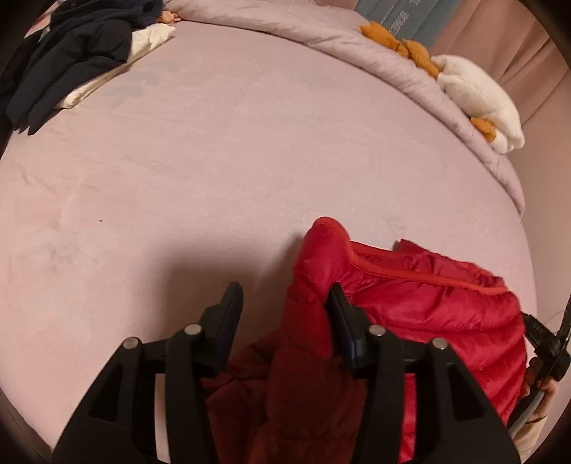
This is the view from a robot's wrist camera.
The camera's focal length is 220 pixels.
How far does point (150, 134) lie from the point of view of this shot? Answer in a sentence.
Answer:
Point (150, 134) sits 171 mm from the camera.
What's the depth to point (379, 121)? Answer in a sentence.
Answer:
Relative to the camera, point (379, 121) sits at a depth of 305 mm.
If you stretched a string from point (383, 313) straight to point (150, 134), how long would it be? Answer in a sentence.
Answer:
Point (383, 313) and point (150, 134) are 254 mm apart.
distance point (379, 121) and point (279, 224)
Answer in a sentence.
Answer:
The distance of point (379, 121) from point (279, 224) is about 274 mm.
Which sits in front relative to the camera, point (292, 255) or point (383, 313)? Answer in a sentence.
Answer:
Out of point (292, 255) and point (383, 313), closest to the camera is point (383, 313).
Quick one: depth of point (279, 224)? Answer in a sentence.
Answer:
Along the camera's viewing axis, point (279, 224) is 173 mm out.
I'd like the distance from the camera to point (248, 182). Answer in a sentence.
Answer:
The depth of point (248, 182) is 181 mm.
